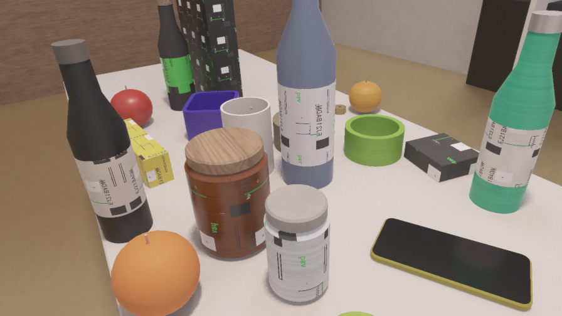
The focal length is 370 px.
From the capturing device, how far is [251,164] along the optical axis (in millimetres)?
364

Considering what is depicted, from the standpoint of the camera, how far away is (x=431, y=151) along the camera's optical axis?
542 mm

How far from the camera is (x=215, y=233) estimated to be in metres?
0.390

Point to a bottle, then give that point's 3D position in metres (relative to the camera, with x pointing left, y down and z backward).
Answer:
[518, 120], at (-0.258, -0.041, -0.398)

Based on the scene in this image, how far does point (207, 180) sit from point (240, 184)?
1.28 inches

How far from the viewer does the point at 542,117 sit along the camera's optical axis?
0.392 metres

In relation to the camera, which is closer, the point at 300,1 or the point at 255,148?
the point at 255,148

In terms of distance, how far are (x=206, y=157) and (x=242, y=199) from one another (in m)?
0.055

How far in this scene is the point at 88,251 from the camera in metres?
1.346

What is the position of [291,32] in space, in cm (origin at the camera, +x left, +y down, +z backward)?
(-1.3, -14.8, -43.0)

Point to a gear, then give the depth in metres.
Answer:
(340,109), 0.739 metres

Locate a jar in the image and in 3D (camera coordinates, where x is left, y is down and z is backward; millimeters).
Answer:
[228, 190], at (51, 32, -360)

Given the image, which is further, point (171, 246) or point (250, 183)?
point (250, 183)

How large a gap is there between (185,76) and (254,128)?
0.338 metres

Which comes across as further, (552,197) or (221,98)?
(221,98)

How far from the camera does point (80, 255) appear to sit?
1.331 meters

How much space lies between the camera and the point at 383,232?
16.76 inches

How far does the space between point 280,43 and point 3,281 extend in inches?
53.09

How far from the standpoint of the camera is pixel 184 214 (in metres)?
0.486

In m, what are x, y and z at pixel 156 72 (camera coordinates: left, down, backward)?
(0.366, -0.252, -1.078)
